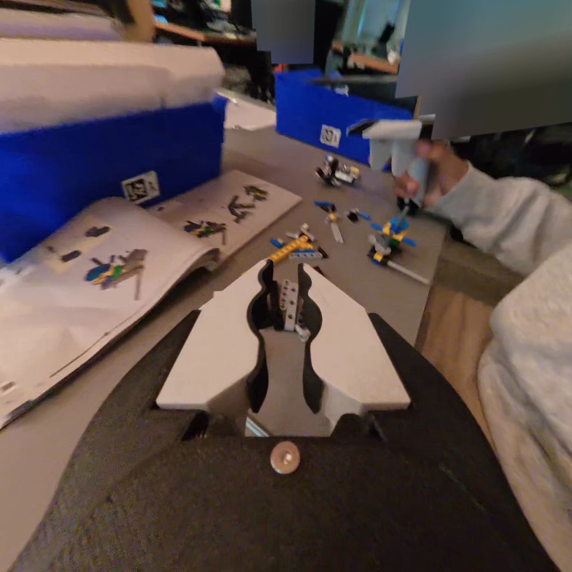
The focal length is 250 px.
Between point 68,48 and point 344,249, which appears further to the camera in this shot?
point 344,249

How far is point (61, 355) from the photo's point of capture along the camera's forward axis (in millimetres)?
172

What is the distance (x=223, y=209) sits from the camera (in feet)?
1.06

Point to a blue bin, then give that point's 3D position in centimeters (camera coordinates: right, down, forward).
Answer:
(105, 157), at (-16.6, -11.9, 23.3)

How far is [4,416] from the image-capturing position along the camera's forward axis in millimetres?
147

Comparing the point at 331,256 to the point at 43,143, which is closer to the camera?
the point at 43,143

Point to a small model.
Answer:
(336, 175)

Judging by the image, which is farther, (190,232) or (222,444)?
(190,232)

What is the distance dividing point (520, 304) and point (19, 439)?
36.4 centimetres

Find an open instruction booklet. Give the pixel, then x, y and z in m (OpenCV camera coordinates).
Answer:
(121,263), at (-0.142, -0.020, 0.217)

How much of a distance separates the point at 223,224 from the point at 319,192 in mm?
181

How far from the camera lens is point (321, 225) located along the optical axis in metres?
0.34

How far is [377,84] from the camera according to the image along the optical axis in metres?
0.46

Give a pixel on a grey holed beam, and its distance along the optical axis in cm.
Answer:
(290, 303), 23.1 cm

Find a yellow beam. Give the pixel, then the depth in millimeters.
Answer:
(288, 250), 279 millimeters

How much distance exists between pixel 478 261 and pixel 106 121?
1.557 feet

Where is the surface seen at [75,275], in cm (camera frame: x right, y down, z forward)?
(-17.5, -0.9, 21.0)

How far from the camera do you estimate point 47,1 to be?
0.925ft

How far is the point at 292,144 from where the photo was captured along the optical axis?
53.0cm

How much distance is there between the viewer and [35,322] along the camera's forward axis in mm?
186

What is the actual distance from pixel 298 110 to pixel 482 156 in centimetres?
148.8

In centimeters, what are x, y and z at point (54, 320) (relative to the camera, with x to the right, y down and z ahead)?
(-17.2, 2.5, 18.8)
